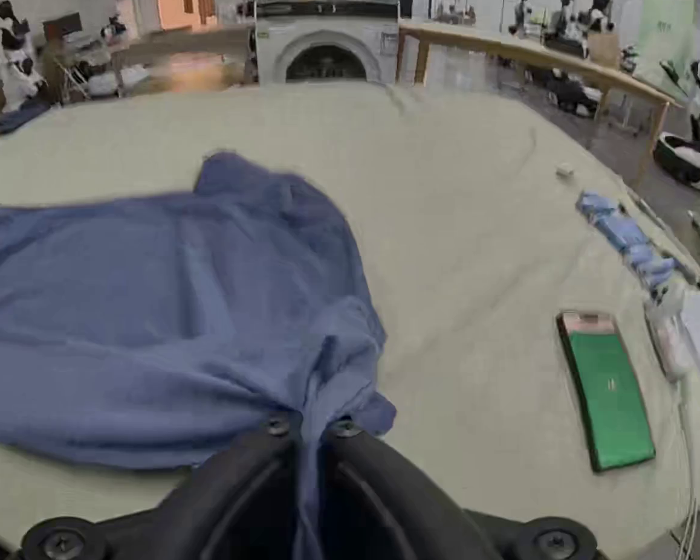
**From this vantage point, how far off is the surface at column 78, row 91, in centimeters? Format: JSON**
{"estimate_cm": 302}

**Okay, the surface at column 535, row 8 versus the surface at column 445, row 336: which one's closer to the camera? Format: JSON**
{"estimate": "surface at column 445, row 336"}

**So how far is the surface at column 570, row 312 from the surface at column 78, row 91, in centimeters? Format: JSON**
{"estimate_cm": 518}

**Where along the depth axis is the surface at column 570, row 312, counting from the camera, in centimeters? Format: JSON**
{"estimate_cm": 32}

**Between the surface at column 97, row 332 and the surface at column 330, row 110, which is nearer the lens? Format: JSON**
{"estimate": "surface at column 97, row 332"}

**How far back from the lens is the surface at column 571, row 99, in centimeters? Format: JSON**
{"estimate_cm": 306}

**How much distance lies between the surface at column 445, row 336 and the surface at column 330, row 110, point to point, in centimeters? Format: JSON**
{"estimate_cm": 60}

